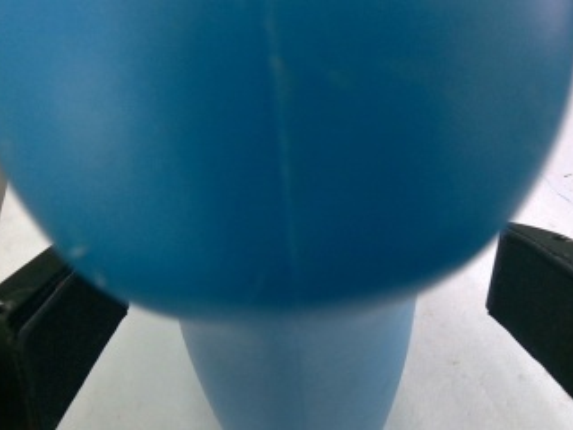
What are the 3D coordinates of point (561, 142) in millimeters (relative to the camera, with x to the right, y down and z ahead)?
(157, -41, 228)

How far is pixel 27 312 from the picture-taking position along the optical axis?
0.198 ft

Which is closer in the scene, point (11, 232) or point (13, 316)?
point (13, 316)

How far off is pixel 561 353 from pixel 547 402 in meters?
0.093

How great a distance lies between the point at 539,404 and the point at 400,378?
0.050 m

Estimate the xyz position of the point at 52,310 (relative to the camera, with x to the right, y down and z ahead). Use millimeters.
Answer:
(-40, 16, 64)

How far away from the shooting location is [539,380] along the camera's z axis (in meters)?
0.152

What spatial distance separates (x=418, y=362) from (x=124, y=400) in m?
0.120

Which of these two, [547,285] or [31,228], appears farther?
[31,228]

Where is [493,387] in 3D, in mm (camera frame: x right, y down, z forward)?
(79, 66, 152)

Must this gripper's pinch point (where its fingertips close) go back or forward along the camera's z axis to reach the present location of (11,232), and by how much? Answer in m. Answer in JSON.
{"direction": "forward", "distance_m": 0.104}

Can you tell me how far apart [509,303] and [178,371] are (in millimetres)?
129

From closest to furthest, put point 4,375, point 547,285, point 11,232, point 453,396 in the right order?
point 4,375, point 547,285, point 453,396, point 11,232

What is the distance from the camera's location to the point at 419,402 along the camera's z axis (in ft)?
0.492

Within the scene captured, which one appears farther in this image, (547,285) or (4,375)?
(547,285)

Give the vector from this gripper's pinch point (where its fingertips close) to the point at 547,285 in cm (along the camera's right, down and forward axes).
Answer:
(4.8, 0.8, -3.3)

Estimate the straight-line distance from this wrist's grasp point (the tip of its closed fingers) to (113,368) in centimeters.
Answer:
11.1

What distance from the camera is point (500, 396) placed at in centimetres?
15.0

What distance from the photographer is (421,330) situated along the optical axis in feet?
0.550

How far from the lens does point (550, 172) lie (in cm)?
22.0

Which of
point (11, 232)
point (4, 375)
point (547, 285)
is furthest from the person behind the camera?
point (11, 232)

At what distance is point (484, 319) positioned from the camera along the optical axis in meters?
0.169

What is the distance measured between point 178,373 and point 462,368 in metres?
0.116

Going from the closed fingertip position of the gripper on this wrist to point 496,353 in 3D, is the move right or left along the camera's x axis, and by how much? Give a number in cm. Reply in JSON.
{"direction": "right", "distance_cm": 8.1}

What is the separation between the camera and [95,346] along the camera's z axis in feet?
0.255

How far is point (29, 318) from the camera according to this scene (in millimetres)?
60

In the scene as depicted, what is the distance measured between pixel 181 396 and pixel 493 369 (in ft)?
0.408
